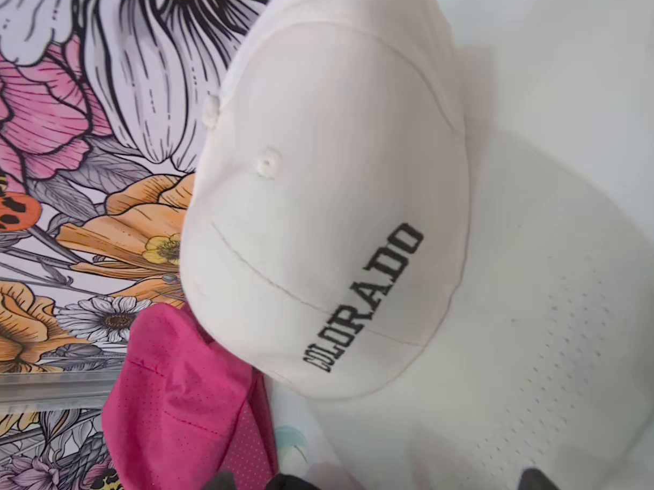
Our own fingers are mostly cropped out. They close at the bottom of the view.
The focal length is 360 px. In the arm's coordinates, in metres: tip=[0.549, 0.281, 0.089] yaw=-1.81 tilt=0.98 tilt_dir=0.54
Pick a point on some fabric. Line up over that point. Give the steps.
Fabric: at (188, 420)
Going straight down, the gripper lands at: (501, 439)
Error right in the picture ≈ -0.210 m
Error up in the picture ≈ -0.017 m (measured parallel to the ground, though from here the point appears above the landing spot)
Picture right, in the arm's axes = (cos(yaw), sin(yaw)) = (cos(-1.81), sin(-1.81)) = (-0.237, -0.972)
Picture up, in the arm's axes = (-sin(yaw), cos(yaw)) = (0.972, -0.237)
Move = error right × picture right + error up × picture up = -0.210 × (-0.237, -0.972) + (-0.017) × (0.972, -0.237) = (0.033, 0.208) m
Target = tip + move = (0.549, 0.281) + (0.033, 0.208) = (0.582, 0.489) m
Length of the move = √(0.033² + 0.208²) = 0.211 m
Lined up already (within 0.02 m)? 0.211 ≥ 0.02, so no
